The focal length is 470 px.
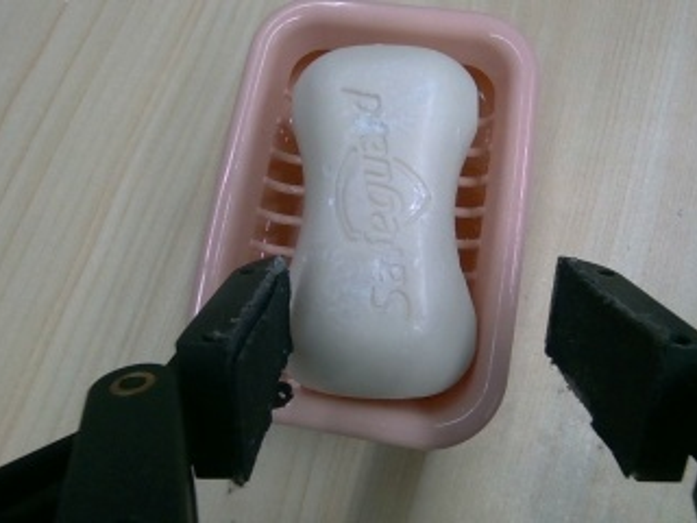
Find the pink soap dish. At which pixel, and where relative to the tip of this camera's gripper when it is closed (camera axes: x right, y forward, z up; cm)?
[510, 164], offset (2.7, 1.4, 3.4)

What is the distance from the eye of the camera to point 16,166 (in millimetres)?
178

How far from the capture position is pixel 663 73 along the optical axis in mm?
158

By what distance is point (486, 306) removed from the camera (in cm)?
12.0

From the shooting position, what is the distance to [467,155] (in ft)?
0.400

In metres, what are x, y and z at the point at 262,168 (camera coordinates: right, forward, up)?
(-0.025, 0.143, 0.028)

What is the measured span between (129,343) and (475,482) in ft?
0.393

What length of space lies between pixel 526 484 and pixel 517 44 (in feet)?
0.429

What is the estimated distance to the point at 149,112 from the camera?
0.177m

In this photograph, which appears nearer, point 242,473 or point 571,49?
point 242,473

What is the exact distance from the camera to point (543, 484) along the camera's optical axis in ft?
0.456

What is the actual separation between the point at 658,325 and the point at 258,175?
0.360 feet

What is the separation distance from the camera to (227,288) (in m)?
0.084

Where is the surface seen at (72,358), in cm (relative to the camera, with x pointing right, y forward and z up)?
(-9.1, 16.2, -3.2)

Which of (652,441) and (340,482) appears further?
(340,482)

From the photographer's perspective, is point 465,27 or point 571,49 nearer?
point 465,27

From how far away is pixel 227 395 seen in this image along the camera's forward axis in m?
0.069

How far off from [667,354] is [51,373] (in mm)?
175
